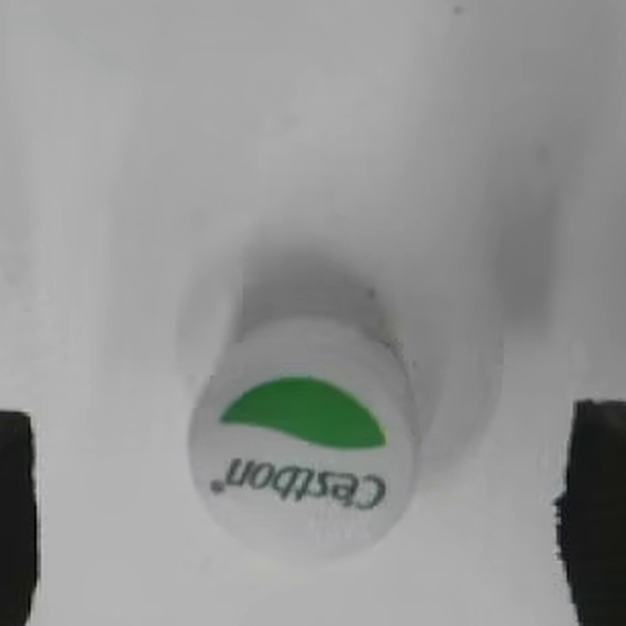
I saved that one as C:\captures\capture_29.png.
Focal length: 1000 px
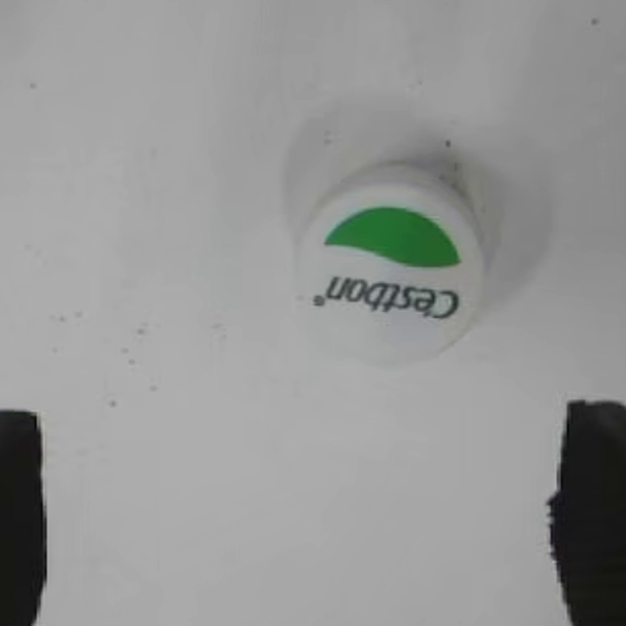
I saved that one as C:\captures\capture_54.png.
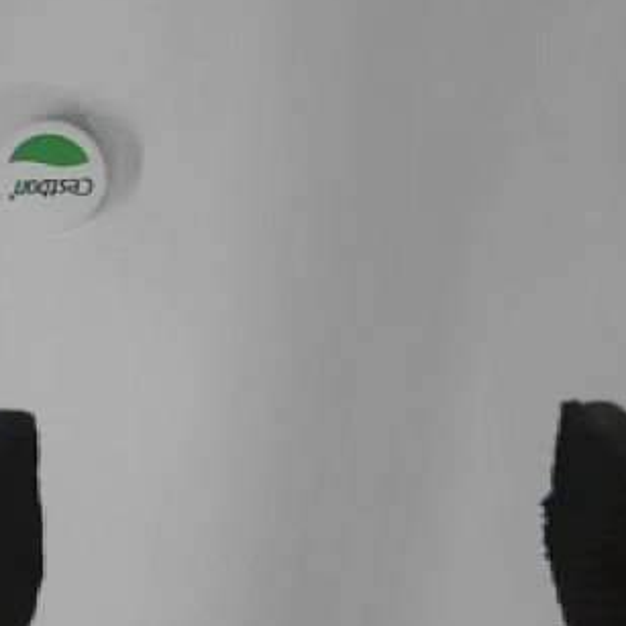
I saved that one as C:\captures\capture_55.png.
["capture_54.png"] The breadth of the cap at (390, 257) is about 3.0cm.
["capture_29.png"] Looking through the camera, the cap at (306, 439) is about 12.7cm away.
